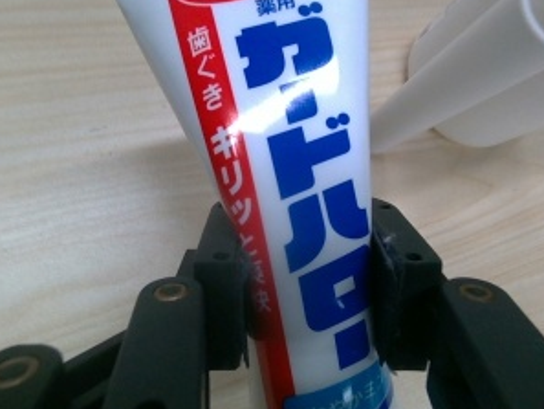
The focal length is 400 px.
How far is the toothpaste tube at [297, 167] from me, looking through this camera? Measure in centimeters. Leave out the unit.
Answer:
8.0
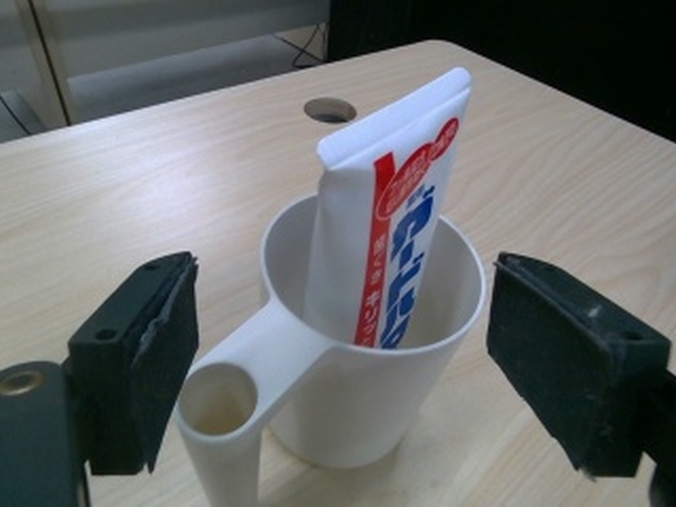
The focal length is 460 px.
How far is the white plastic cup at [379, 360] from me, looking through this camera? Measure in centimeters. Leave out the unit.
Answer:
12.9
